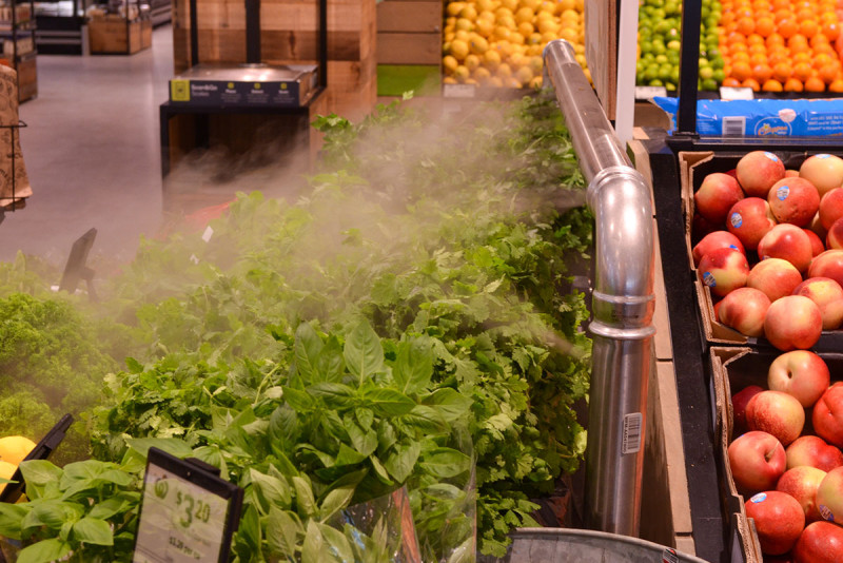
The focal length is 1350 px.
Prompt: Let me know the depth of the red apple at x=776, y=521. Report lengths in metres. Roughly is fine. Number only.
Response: 1.52

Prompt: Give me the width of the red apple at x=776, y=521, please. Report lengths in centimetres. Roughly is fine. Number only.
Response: 7

